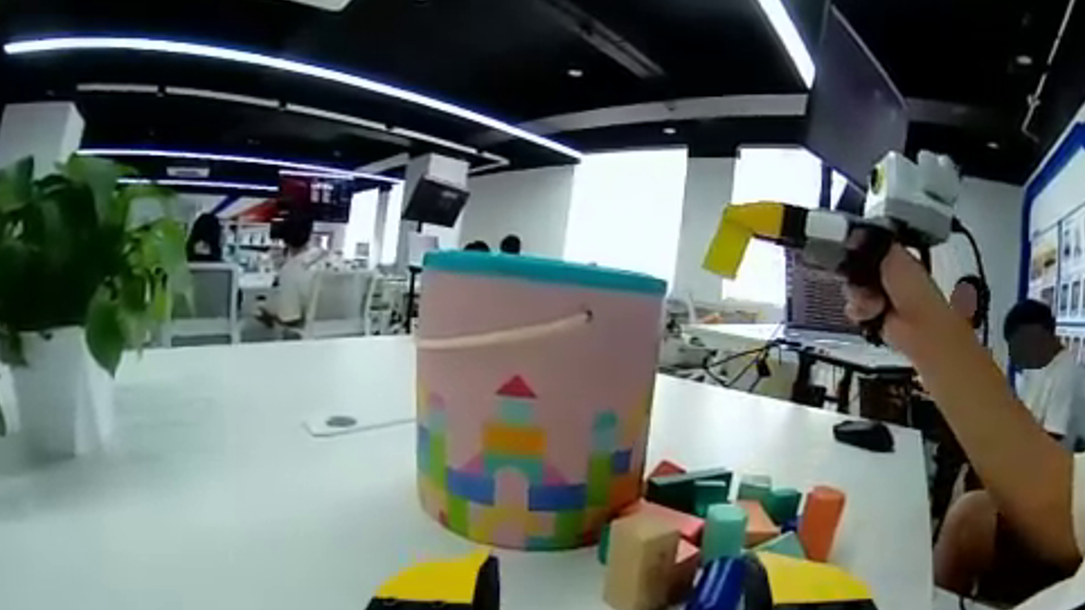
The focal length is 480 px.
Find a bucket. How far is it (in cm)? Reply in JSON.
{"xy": [536, 347], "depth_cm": 29.3}
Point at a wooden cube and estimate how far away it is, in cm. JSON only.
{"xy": [640, 539], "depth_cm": 24.4}
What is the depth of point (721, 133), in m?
4.799
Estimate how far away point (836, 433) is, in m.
0.656
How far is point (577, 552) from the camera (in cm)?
32.3
